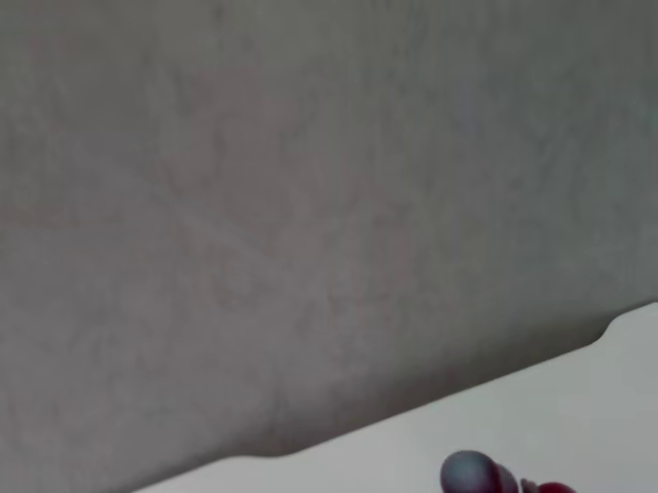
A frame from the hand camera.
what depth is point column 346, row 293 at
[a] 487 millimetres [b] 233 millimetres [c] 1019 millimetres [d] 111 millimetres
a
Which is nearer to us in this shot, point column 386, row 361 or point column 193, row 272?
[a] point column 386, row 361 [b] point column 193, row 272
b
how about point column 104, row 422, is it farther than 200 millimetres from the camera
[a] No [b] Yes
b
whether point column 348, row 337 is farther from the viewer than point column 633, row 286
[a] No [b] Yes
a
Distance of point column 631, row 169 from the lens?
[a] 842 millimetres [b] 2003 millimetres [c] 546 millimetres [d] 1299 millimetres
c
